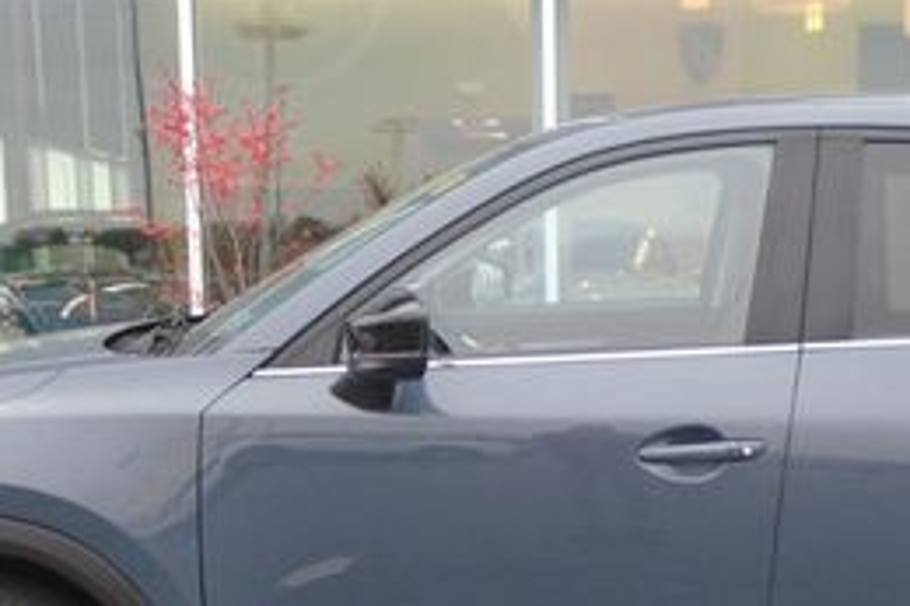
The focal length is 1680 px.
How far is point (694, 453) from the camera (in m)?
3.160
